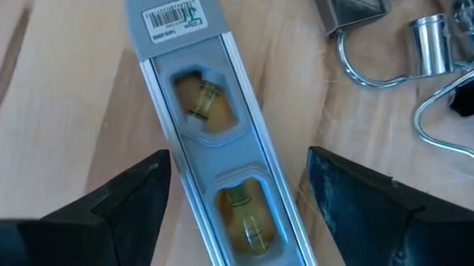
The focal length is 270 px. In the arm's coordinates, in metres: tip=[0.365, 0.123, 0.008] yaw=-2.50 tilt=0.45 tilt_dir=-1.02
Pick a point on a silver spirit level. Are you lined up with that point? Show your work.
Silver spirit level: at (254, 236)
Going straight down, the gripper lands at: (237, 164)
Error right in the picture ≈ 0.006 m
Error up in the picture ≈ -0.027 m
Picture right, in the arm's axes = (cos(yaw), sin(yaw)) = (cos(-2.50), sin(-2.50)) = (-0.801, -0.598)
Picture up, in the arm's axes = (-sin(yaw), cos(yaw)) = (0.598, -0.801)
Move = error right × picture right + error up × picture up = 0.006 × (-0.801, -0.598) + (-0.027) × (0.598, -0.801) = (-0.021, 0.018) m
New position = tip + move = (0.365, 0.123) + (-0.021, 0.018) = (0.344, 0.141) m
Length of the move = √((-0.021)² + 0.018²) = 0.028 m
Lined up (within 0.02 m)? 0.028 ≥ 0.02, so no
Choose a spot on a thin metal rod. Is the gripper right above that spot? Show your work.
Thin metal rod: at (443, 91)
Going straight down, the gripper lands at: (237, 164)
Error right in the picture ≈ 0.098 m
Error up in the picture ≈ 0.033 m
Picture right, in the arm's axes = (cos(yaw), sin(yaw)) = (cos(-2.50), sin(-2.50)) = (-0.801, -0.598)
Picture up, in the arm's axes = (-sin(yaw), cos(yaw)) = (0.598, -0.801)
Move = error right × picture right + error up × picture up = 0.098 × (-0.801, -0.598) + 0.033 × (0.598, -0.801) = (-0.059, -0.085) m
New position = tip + move = (0.365, 0.123) + (-0.059, -0.085) = (0.306, 0.038) m
Length of the move = √((-0.059)² + (-0.085)²) = 0.103 m
Lined up (within 0.02 m)? 0.103 ≥ 0.02, so no
